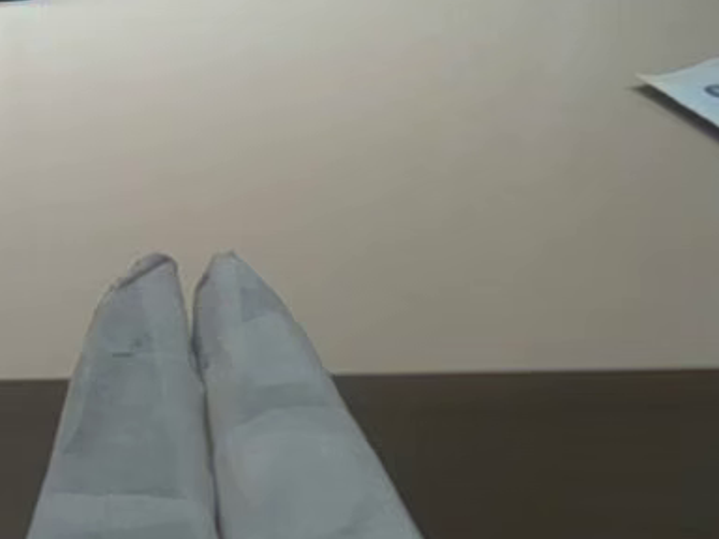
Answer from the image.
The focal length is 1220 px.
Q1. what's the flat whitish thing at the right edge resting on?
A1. The pale beige surface

Q2. What's the camera's distance to the tabletop located at (8,186)?
A2. 48.5 centimetres.

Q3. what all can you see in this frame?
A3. A pale beige surface with a dark brown area below it, two grey gripper fingers, and the corner of a whitish paper-like item with a dark mark.

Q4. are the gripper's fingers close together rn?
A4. Yes, nearly touching

